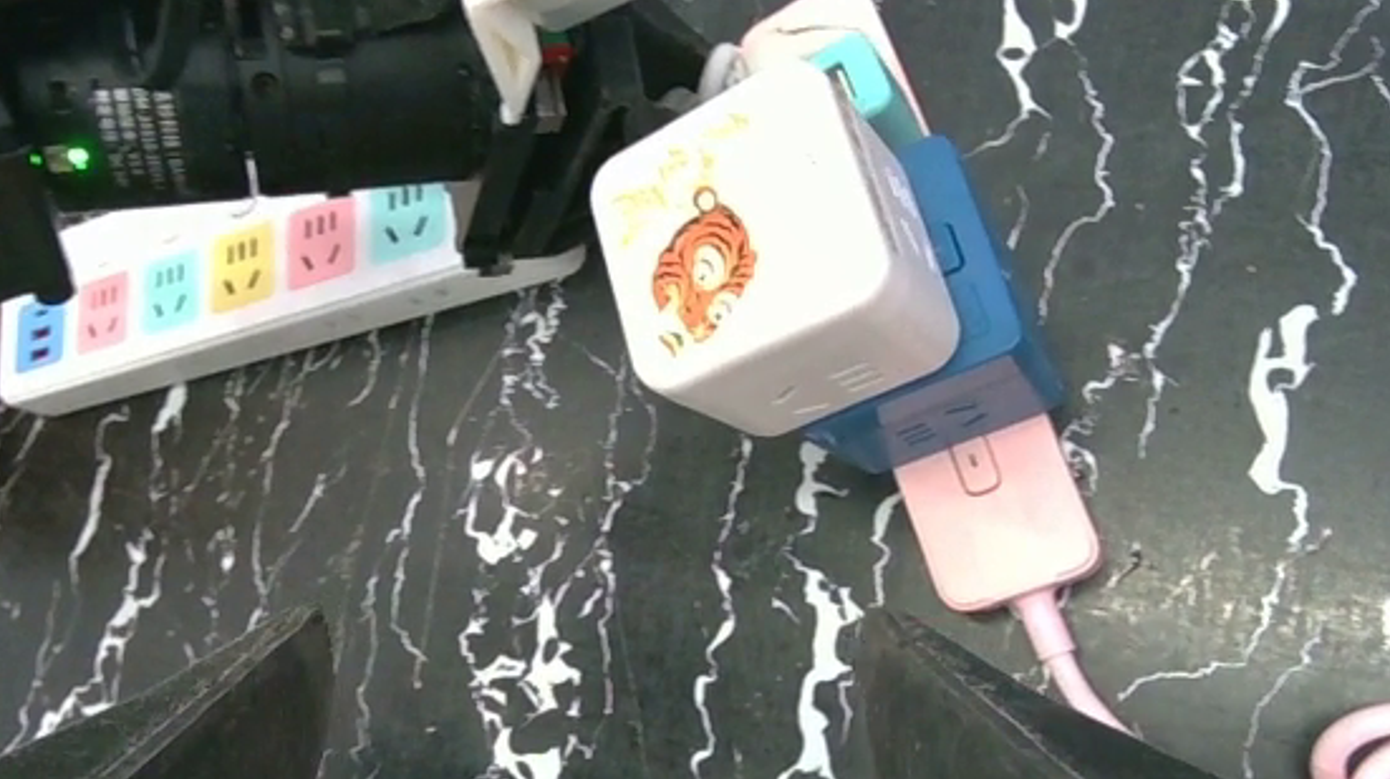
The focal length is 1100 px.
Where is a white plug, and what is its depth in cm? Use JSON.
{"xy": [778, 281], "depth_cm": 20.2}
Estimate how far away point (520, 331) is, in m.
0.415
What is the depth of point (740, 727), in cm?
35.0
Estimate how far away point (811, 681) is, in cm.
34.3
